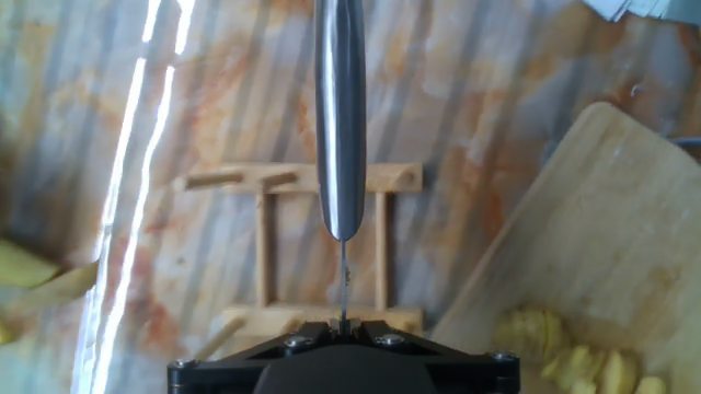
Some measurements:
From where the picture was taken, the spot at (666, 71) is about 354 mm away.
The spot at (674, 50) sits 353 mm from the camera.
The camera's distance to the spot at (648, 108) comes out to 357 mm.
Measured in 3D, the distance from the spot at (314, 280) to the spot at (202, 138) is 145 mm.
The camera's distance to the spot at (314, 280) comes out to 394 mm.
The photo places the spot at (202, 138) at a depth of 395 mm.
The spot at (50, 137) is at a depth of 410 mm.
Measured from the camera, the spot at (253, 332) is 402 mm away.
